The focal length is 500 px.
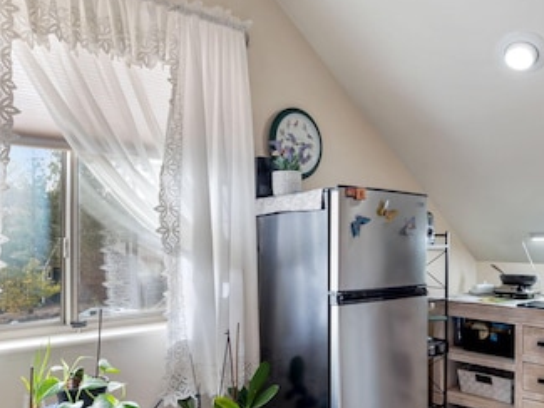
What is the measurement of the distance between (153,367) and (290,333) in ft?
1.94

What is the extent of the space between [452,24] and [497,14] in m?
0.21

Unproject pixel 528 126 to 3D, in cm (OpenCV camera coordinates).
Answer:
(132, -40, 253)

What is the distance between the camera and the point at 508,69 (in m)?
2.34

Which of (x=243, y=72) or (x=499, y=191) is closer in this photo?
(x=243, y=72)

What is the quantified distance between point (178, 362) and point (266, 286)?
534mm

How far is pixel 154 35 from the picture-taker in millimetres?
2089

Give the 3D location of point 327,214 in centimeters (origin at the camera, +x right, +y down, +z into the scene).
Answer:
(23, 5, 199)

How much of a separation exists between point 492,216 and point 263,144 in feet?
5.41

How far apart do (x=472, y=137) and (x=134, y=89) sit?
1817 mm

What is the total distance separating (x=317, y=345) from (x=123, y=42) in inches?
55.3

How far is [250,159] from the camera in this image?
2.30 m

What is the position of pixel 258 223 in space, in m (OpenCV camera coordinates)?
(-0.06, 0.10, 2.38)

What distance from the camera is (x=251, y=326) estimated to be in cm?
228

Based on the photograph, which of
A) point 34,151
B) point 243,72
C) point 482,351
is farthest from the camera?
point 482,351

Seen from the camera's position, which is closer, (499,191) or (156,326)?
(156,326)

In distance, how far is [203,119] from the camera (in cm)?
217

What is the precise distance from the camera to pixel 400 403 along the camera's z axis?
6.93ft

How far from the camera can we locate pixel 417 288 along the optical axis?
88.0 inches

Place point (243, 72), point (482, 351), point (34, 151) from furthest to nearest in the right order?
point (482, 351), point (243, 72), point (34, 151)

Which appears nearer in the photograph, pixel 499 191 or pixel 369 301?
pixel 369 301

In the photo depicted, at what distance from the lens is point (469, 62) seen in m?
2.42

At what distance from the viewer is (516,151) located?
8.81ft
